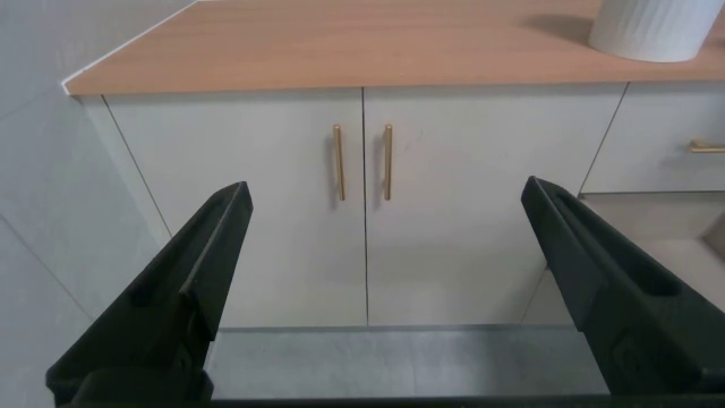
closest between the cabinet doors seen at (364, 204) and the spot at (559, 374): the cabinet doors seen at (364, 204)
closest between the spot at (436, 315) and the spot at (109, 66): the spot at (109, 66)
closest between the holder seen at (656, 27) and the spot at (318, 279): the holder seen at (656, 27)
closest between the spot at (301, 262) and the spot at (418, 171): the spot at (418, 171)
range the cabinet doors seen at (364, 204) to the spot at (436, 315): 42.1 centimeters
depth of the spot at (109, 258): 63.7 centimeters
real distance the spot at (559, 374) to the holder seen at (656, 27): 84.1 centimeters
